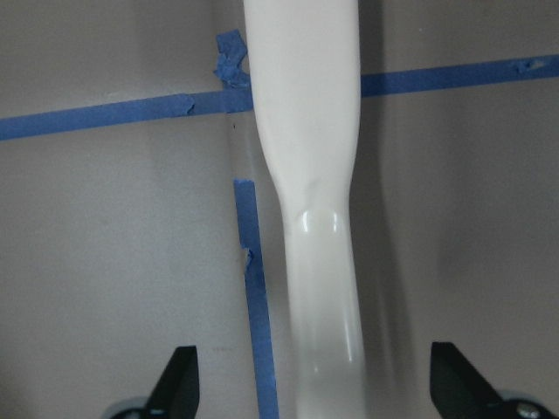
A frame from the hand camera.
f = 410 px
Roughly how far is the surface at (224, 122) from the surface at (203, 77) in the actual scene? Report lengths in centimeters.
I'd say 2.3 centimeters.
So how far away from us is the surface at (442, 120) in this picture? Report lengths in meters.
Maybe 0.189 meters.
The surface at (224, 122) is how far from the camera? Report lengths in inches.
I'd say 7.5 inches.
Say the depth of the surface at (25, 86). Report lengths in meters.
0.190 meters from the camera.
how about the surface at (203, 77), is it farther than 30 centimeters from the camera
no
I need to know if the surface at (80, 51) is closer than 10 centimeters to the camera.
no
